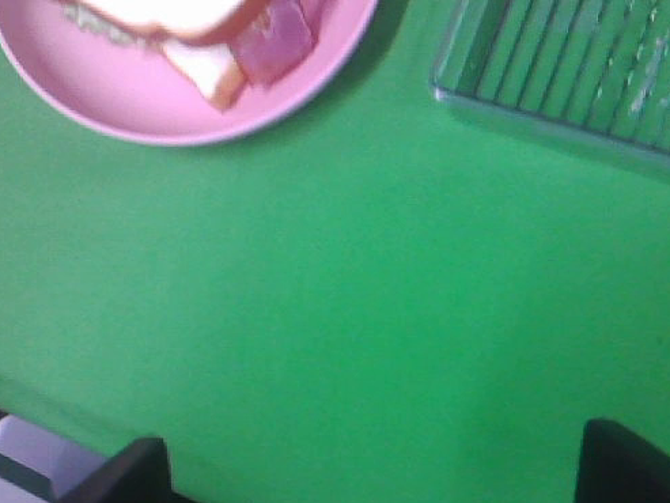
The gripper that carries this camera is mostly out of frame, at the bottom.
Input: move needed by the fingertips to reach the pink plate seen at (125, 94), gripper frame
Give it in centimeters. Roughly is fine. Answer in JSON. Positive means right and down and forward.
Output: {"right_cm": -12, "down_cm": -5, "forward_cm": 27}
